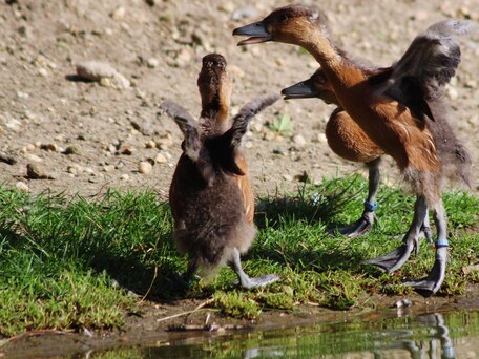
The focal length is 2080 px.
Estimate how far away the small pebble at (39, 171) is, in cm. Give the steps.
Opposite edges: (26, 176), (55, 176)
Actual size: about 22.0 cm
Size in pixels = 55 - 26 = 29 px
Distance from the camera = focal length * actual size / size in pixels = 2080 * 22.0 / 29 = 1577.9 cm
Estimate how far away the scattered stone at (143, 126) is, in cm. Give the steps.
Opposite edges: (131, 119), (153, 134)
Actual size: about 23.2 cm
Size in pixels = sqrt((153 - 131)^2 + (134 - 119)^2) = 27 px
Distance from the camera = focal length * actual size / size in pixels = 2080 * 23.2 / 27 = 1787.3 cm
